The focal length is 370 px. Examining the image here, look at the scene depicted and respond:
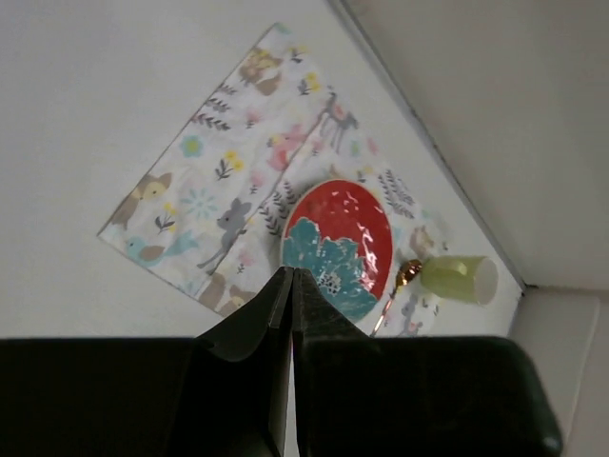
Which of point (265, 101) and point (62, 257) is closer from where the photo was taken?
point (62, 257)

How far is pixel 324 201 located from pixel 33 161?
0.33 meters

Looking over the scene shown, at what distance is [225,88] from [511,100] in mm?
428

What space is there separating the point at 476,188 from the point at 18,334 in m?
0.77

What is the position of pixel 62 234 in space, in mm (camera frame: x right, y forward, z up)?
(-234, 352, -1)

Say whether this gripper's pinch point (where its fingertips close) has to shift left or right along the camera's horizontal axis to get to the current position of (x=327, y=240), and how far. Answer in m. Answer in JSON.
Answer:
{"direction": "right", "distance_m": 0.036}

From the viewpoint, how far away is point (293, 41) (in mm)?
503

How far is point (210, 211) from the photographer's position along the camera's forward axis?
0.44 metres

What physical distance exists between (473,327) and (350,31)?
2.077 ft

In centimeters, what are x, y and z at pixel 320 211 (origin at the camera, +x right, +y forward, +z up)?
(1.8, 52.1, 3.1)

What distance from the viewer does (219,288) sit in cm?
44.7

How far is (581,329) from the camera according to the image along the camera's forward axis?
856mm

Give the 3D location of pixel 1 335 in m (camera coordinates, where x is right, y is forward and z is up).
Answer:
(-0.272, 0.327, -0.090)

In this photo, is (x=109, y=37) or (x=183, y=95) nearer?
(x=109, y=37)

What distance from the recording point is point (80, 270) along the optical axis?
1.187 ft

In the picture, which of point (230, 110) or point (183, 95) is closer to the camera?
point (183, 95)

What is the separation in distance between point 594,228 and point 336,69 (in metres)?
0.58

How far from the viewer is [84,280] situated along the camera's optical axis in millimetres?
364

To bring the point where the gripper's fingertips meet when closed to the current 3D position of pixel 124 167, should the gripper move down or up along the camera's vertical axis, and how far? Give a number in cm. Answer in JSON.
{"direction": "up", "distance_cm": 8.5}

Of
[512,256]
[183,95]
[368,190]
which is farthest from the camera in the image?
[512,256]

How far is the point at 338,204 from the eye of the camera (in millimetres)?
540

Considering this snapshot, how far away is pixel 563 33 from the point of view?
0.46m

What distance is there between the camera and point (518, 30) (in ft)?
1.57

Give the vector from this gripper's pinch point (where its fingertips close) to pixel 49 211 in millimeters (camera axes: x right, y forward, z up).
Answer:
(-236, 196, 37)

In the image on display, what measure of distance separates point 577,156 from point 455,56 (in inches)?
10.15

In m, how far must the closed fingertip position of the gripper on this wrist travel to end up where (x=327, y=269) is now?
0.39

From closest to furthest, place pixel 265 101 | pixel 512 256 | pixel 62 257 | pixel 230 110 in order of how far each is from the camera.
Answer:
pixel 62 257 → pixel 230 110 → pixel 265 101 → pixel 512 256
